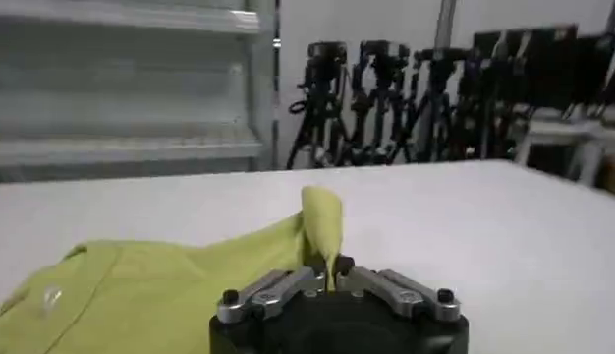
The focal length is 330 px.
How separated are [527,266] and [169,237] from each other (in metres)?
0.375

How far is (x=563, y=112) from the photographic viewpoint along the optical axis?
1.535 metres

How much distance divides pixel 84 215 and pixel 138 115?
0.946 metres

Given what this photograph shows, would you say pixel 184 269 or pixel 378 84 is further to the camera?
pixel 378 84

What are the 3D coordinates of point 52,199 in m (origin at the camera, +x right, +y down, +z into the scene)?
(-0.337, 0.029, 0.425)

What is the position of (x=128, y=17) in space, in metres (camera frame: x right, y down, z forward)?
(-0.452, -0.402, 0.818)

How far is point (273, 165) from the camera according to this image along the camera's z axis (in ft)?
3.124

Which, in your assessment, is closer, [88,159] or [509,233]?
[509,233]

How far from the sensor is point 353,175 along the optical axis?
58.1 cm

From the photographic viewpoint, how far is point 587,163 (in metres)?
1.449

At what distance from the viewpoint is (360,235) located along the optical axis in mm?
373

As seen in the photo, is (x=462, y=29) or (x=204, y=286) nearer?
(x=204, y=286)

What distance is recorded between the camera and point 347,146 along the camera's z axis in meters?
1.251

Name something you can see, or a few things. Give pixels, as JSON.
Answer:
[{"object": "shirt", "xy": [322, 225]}]

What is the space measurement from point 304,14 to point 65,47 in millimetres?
948

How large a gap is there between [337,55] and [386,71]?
0.296 metres

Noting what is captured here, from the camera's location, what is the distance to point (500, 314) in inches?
10.19

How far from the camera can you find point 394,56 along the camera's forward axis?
1256 mm
